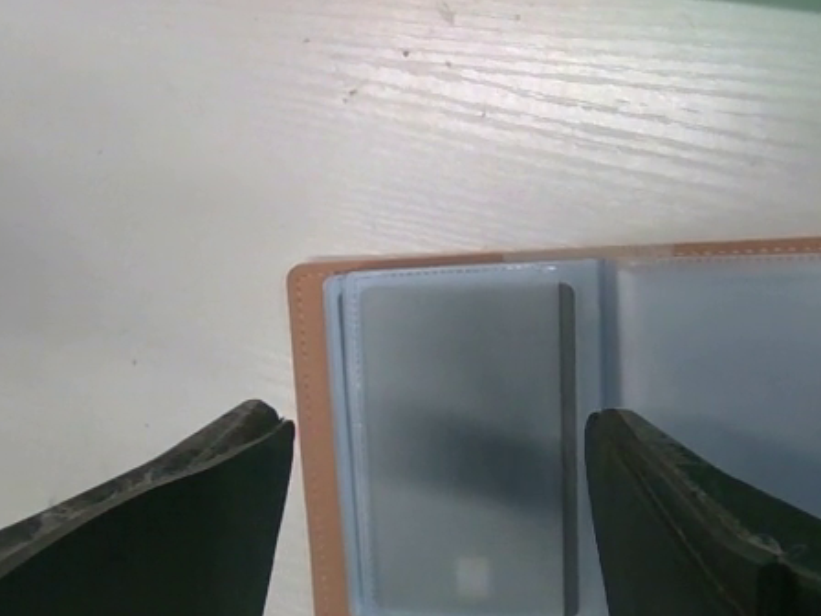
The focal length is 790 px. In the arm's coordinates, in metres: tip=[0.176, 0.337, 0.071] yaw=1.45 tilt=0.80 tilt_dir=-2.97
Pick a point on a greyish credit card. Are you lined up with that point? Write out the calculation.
Greyish credit card: pixel (449, 389)
Going straight down, the gripper lands at: (483, 390)
Gap right in the picture ≈ -0.008 m
Gap up in the picture ≈ 0.000 m
Picture right, in the arm's axes = (cos(yaw), sin(yaw)) = (cos(1.45), sin(1.45)) = (0.121, 0.993)
Picture up, in the arm's axes = (-sin(yaw), cos(yaw)) = (-0.993, 0.121)
Move = gap right * picture right + gap up * picture up = -0.008 * (0.121, 0.993) + 0.000 * (-0.993, 0.121) = (-0.001, -0.008) m
New position = tip + move = (0.176, 0.337) + (-0.001, -0.008) = (0.175, 0.329) m
Length of the move = sqrt((-0.001)^2 + (-0.008)^2) = 0.008 m
Lined up (within 0.02 m)? 0.008 < 0.02, so yes
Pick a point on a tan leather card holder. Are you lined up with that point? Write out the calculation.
Tan leather card holder: pixel (759, 380)
Going straight down, the gripper lands at: (483, 390)
Gap right in the picture ≈ 0.062 m
Gap up in the picture ≈ 0.005 m
Picture right, in the arm's axes = (cos(yaw), sin(yaw)) = (cos(1.45), sin(1.45)) = (0.121, 0.993)
Picture up, in the arm's axes = (-sin(yaw), cos(yaw)) = (-0.993, 0.121)
Move = gap right * picture right + gap up * picture up = 0.062 * (0.121, 0.993) + 0.005 * (-0.993, 0.121) = (0.003, 0.062) m
New position = tip + move = (0.176, 0.337) + (0.003, 0.062) = (0.179, 0.399) m
Length of the move = sqrt(0.003^2 + 0.062^2) = 0.062 m
Lined up (within 0.02 m)? 0.062 >= 0.02, so no
